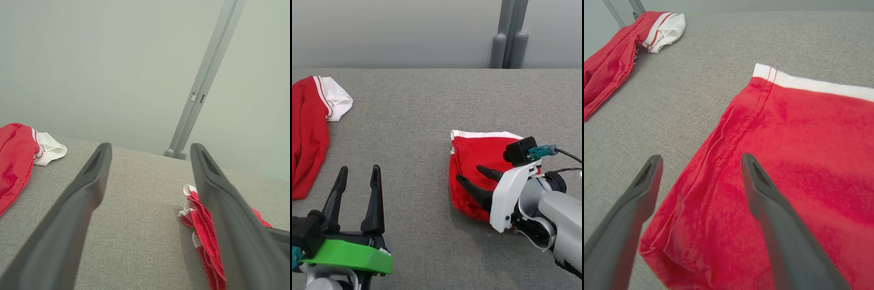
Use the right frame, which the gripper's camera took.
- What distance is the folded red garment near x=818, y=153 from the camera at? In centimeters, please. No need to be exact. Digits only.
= 18
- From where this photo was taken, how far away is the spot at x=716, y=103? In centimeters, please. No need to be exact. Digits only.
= 24
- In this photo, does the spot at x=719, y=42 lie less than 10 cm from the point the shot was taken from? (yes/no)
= no
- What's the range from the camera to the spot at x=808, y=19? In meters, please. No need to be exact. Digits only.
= 0.30
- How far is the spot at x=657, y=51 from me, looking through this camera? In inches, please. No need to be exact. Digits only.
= 13
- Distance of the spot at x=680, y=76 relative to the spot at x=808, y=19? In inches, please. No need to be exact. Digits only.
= 8
